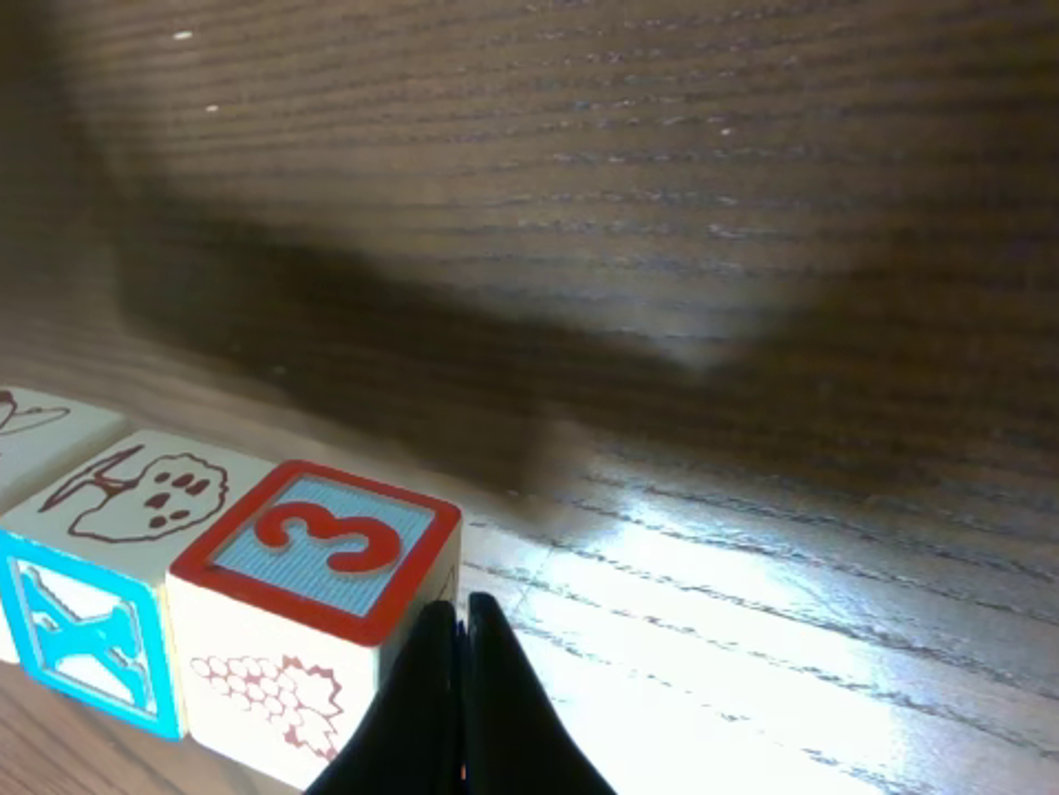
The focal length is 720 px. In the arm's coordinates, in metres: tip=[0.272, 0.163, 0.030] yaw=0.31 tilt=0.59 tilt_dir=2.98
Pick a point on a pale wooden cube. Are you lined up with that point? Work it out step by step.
Pale wooden cube: at (303, 584)
Spot straight below the gripper: (558, 555)
Offset right in the image ≈ -0.013 m
Offset up in the image ≈ 0.012 m (as if seen from straight overhead; perspective puts the point's pixel below the landing spot)
Image right, in the arm's axes = (cos(yaw), sin(yaw)) = (cos(0.31), sin(0.31)) = (0.952, 0.305)
Image up, in the arm's axes = (-sin(yaw), cos(yaw)) = (-0.305, 0.952)
Move = offset right * image right + offset up * image up = -0.013 * (0.952, 0.305) + 0.012 * (-0.305, 0.952) = (-0.016, 0.007) m
Goal = tip + move = (0.272, 0.163) + (-0.016, 0.007) = (0.256, 0.170) m
Distance to move = sqrt((-0.016)^2 + 0.007^2) = 0.017 m
Lined up (within 0.02 m)? 0.017 < 0.02, so yes
